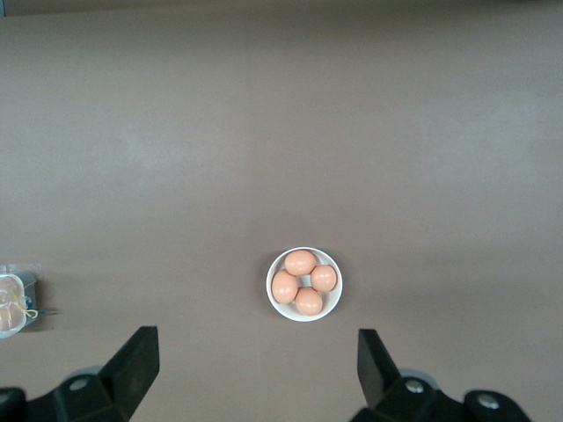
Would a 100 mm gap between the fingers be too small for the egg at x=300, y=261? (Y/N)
N
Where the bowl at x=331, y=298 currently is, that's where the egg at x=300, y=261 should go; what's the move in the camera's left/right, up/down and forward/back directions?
right: 50 mm; down: 62 mm; forward: 15 mm
